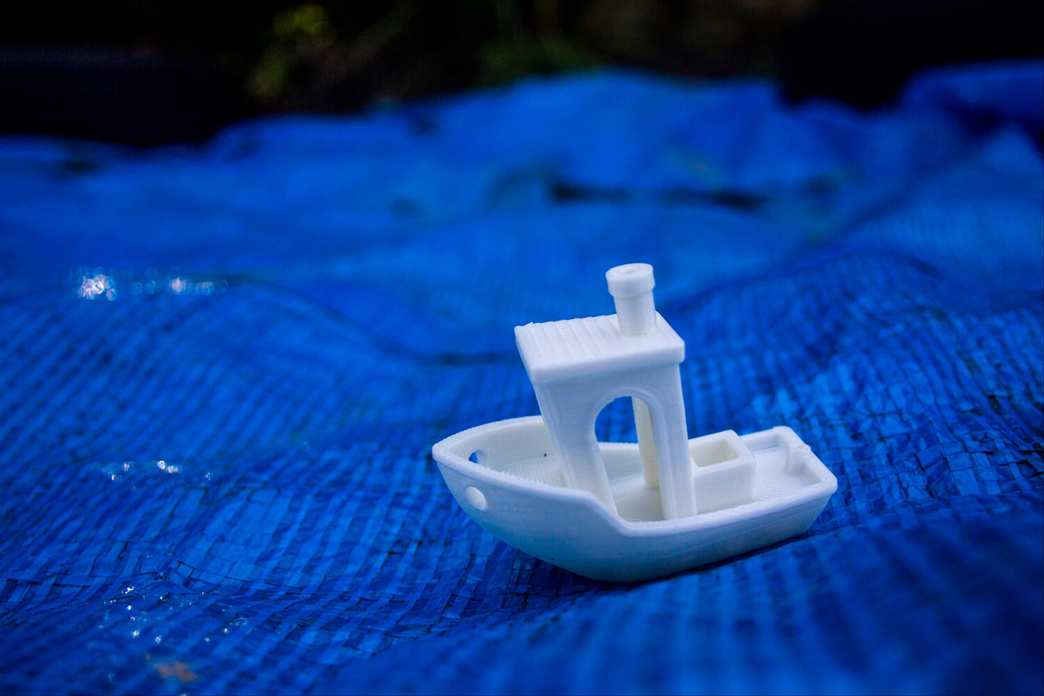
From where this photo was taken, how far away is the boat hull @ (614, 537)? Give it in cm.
13.8 centimeters or so.
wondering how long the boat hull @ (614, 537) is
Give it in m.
around 0.054 meters
